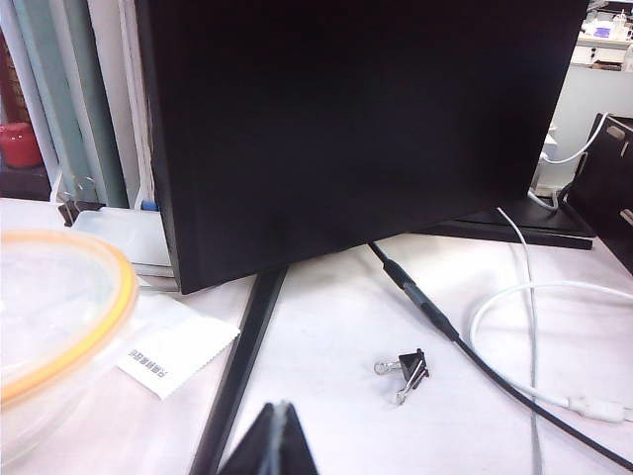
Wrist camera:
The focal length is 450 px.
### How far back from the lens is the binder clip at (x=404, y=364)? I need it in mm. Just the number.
297

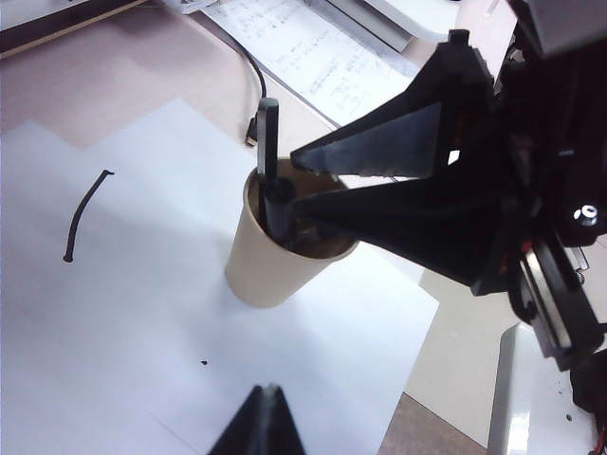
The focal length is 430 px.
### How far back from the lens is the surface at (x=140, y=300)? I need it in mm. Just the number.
279

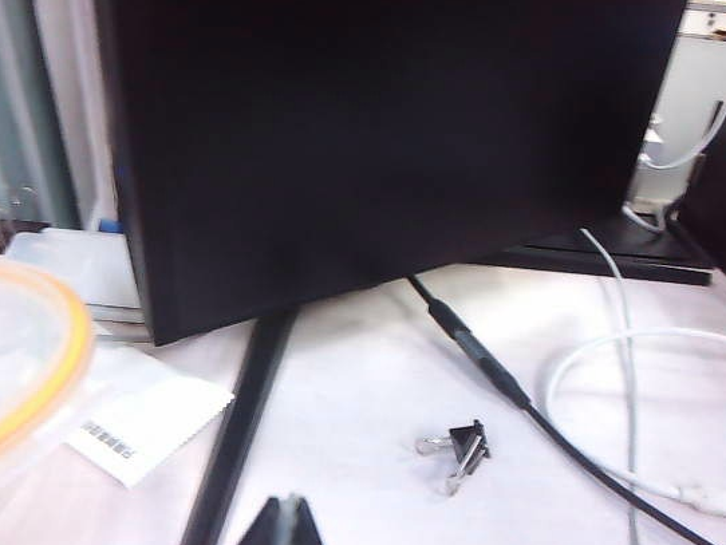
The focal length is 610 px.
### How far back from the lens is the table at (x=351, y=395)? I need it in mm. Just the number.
348

